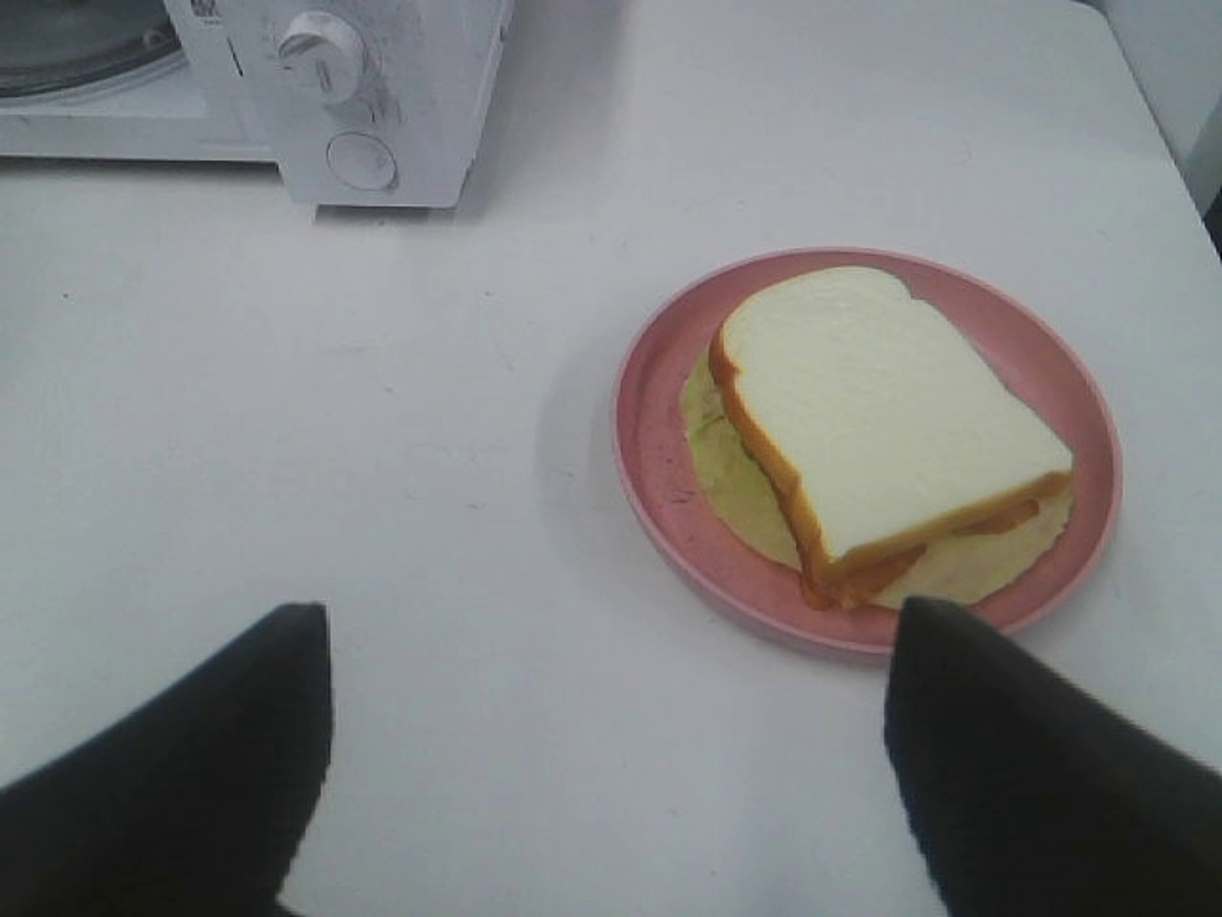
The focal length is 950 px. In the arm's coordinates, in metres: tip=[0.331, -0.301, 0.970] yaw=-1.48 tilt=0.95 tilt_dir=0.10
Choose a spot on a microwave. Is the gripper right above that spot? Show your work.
Microwave: at (354, 94)
Going straight down, the gripper lands at: (610, 914)
Offset right in the picture: about -0.120 m
Offset up in the picture: about 0.348 m
Picture right, in the arm's axes = (cos(yaw), sin(yaw)) = (cos(-1.48), sin(-1.48)) = (0.091, -0.996)
Picture up, in the arm's axes = (-sin(yaw), cos(yaw)) = (0.996, 0.091)
Move = offset right * picture right + offset up * picture up = -0.120 * (0.091, -0.996) + 0.348 * (0.996, 0.091) = (0.336, 0.151) m
New position = tip + move = (0.331, -0.301) + (0.336, 0.151) = (0.667, -0.150) m
Length of the move = sqrt(0.336^2 + 0.151^2) = 0.368 m
Lined up (within 0.02 m)? 0.368 >= 0.02, so no
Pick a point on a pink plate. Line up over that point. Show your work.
Pink plate: at (1033, 362)
Going straight down, the gripper lands at: (610, 914)
Offset right in the picture: about 0.194 m
Offset up in the picture: about 0.219 m
Picture right, in the arm's axes = (cos(yaw), sin(yaw)) = (cos(-1.48), sin(-1.48)) = (0.091, -0.996)
Picture up, in the arm's axes = (-sin(yaw), cos(yaw)) = (0.996, 0.091)
Move = offset right * picture right + offset up * picture up = 0.194 * (0.091, -0.996) + 0.219 * (0.996, 0.091) = (0.236, -0.173) m
New position = tip + move = (0.331, -0.301) + (0.236, -0.173) = (0.567, -0.474) m
Length of the move = sqrt(0.236^2 + (-0.173)^2) = 0.293 m
Lined up already (within 0.02 m)? 0.293 >= 0.02, so no
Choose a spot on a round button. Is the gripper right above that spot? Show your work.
Round button: at (358, 157)
Going straight down, the gripper lands at: (610, 914)
Offset right in the picture: about -0.126 m
Offset up in the picture: about 0.347 m
Picture right, in the arm's axes = (cos(yaw), sin(yaw)) = (cos(-1.48), sin(-1.48)) = (0.091, -0.996)
Picture up, in the arm's axes = (-sin(yaw), cos(yaw)) = (0.996, 0.091)
Move = offset right * picture right + offset up * picture up = -0.126 * (0.091, -0.996) + 0.347 * (0.996, 0.091) = (0.334, 0.157) m
New position = tip + move = (0.331, -0.301) + (0.334, 0.157) = (0.665, -0.144) m
Length of the move = sqrt(0.334^2 + 0.157^2) = 0.369 m
Lined up (within 0.02 m)? 0.369 >= 0.02, so no
